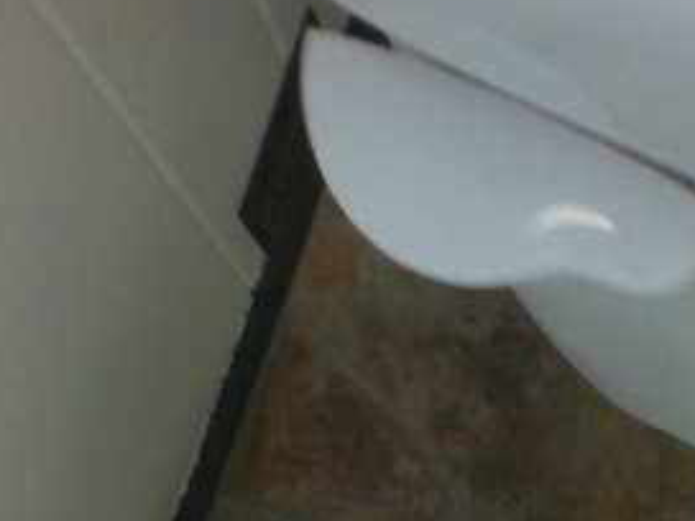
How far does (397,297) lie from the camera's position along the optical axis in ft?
3.076

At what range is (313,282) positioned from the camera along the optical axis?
94.7cm

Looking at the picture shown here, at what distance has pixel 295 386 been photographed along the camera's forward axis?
931 millimetres

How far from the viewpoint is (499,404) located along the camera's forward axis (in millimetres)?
912

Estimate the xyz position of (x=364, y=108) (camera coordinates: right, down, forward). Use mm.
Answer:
(3, -24, 250)

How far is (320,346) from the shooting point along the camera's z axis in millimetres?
936

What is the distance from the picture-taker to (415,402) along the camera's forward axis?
918 millimetres

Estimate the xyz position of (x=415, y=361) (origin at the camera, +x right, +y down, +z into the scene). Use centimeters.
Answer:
(4.0, 6.0, 92.5)

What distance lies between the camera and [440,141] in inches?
9.68

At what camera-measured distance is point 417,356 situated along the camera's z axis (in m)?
0.925

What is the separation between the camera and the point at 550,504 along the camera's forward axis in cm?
89.1
